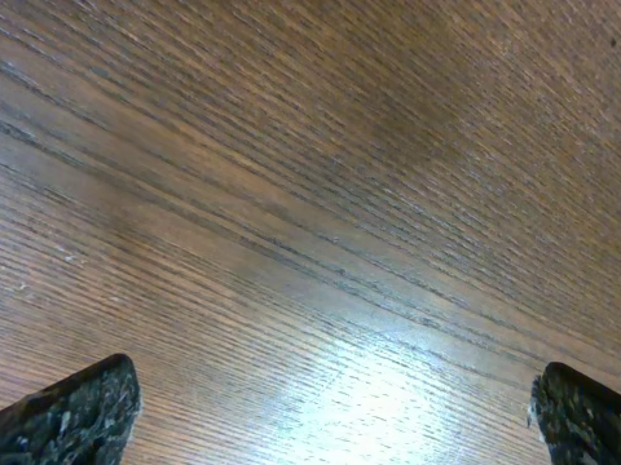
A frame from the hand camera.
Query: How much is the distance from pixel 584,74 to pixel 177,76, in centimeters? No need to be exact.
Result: Somewhere around 11 centimeters.
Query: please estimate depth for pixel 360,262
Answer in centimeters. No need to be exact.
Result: About 13 centimeters.
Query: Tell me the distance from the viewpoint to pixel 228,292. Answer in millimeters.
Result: I'd estimate 124 millimeters.
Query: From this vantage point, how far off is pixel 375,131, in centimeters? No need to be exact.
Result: It's 11 centimeters away.
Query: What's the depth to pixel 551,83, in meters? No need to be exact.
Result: Around 0.11 meters.
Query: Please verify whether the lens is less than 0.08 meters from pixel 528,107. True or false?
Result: false
